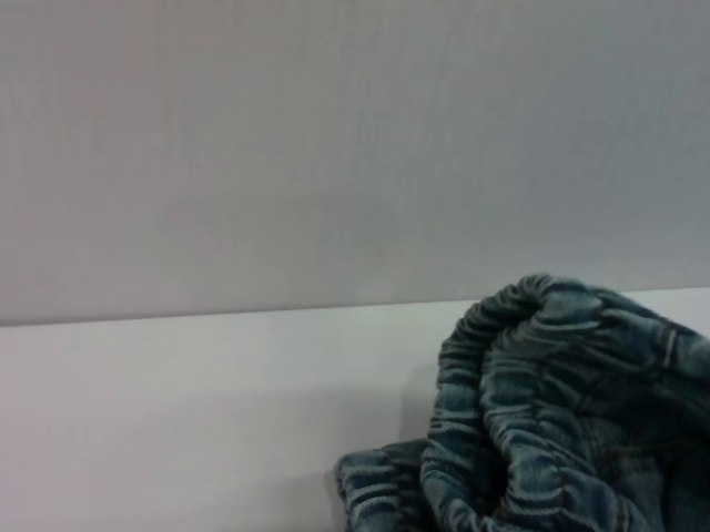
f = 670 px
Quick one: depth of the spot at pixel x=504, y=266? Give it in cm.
In this image, the depth of the spot at pixel x=504, y=266 is roughly 31.9 centimeters.

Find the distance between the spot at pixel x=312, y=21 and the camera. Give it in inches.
From the lens, the spot at pixel x=312, y=21 is about 8.8 inches away.

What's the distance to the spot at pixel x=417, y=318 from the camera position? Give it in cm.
The spot at pixel x=417, y=318 lies at roughly 31.0 centimeters from the camera.

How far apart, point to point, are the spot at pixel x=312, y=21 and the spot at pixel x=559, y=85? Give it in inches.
As the crow flies, the spot at pixel x=312, y=21 to the spot at pixel x=559, y=85 is 3.9 inches.

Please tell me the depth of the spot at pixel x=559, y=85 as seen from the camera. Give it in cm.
In camera coordinates, the spot at pixel x=559, y=85 has a depth of 25.6 centimeters.

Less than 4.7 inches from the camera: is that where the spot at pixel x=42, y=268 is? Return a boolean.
False

